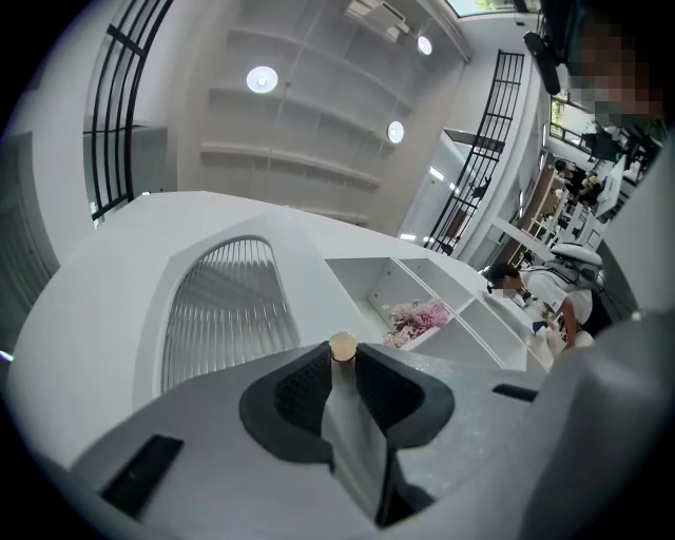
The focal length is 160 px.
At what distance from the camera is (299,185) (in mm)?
4148

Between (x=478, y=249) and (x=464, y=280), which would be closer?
(x=464, y=280)

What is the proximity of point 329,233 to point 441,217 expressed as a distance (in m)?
4.14

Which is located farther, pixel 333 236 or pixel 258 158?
pixel 258 158

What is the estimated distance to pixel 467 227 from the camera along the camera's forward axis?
10.477 feet

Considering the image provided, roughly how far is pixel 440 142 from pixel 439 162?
701mm

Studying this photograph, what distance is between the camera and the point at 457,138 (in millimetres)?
3580

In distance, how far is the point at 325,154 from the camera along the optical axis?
12.730 feet

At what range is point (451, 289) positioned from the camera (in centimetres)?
64.2

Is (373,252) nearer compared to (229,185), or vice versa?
(373,252)

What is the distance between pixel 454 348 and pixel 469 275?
5.740ft

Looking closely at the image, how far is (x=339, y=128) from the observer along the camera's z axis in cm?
348.0

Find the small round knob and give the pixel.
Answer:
(344,347)

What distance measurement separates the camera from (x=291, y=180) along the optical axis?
13.045 feet

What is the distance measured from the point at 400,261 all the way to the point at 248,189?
14.622 feet

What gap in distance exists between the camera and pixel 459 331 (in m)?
0.39

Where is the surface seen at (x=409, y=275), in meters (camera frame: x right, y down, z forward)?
(0.251, 0.030, 0.544)

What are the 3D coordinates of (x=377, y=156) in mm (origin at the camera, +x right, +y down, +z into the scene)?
(1200, -3590, 4461)
